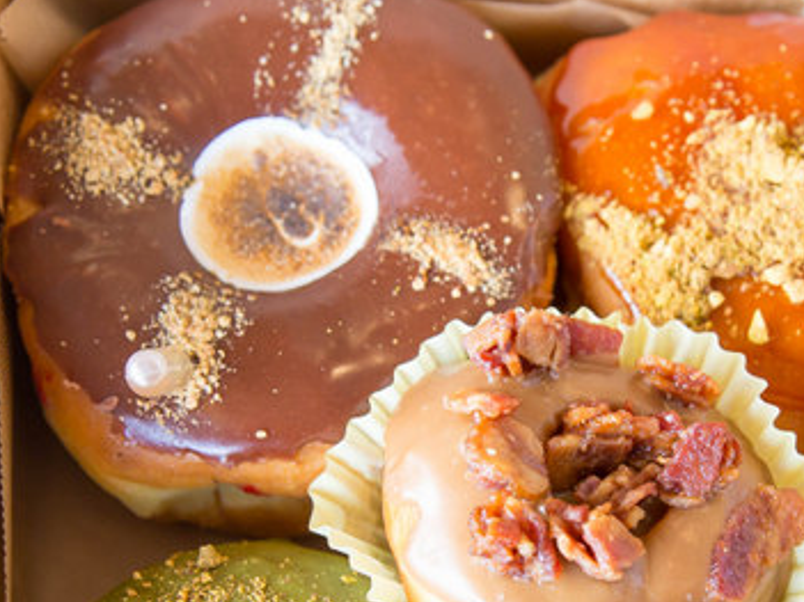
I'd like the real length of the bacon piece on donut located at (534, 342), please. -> 0.9 inches
